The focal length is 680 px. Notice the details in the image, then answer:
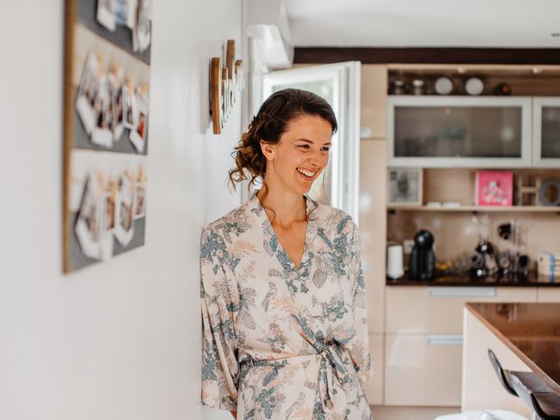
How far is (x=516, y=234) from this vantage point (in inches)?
195

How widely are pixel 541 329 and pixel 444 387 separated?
1.76 meters

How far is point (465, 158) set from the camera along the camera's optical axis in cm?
463

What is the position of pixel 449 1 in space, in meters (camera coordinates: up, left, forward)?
(1.07, -0.86, 3.45)

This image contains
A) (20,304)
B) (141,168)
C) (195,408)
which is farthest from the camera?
(195,408)

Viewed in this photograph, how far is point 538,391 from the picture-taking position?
267 cm

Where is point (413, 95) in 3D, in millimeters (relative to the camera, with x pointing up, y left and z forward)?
(790, -923, 4672)

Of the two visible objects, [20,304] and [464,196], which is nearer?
[20,304]

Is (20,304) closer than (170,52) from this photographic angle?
Yes

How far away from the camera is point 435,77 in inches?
195

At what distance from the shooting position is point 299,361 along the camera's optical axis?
183 centimetres

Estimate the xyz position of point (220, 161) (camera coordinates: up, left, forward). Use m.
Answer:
(0.16, 0.20, 2.28)

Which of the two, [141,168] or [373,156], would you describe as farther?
[373,156]

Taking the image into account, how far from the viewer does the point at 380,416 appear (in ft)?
15.2

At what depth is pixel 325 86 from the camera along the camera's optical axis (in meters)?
4.14

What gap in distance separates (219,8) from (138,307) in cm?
129

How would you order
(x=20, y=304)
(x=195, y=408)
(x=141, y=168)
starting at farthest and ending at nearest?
(x=195, y=408)
(x=141, y=168)
(x=20, y=304)

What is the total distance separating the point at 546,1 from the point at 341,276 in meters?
2.28

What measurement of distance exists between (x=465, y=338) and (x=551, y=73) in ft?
7.45

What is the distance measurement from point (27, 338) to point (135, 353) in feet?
1.52

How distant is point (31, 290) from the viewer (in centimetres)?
65

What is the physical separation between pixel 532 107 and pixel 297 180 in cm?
328

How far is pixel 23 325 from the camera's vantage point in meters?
0.63
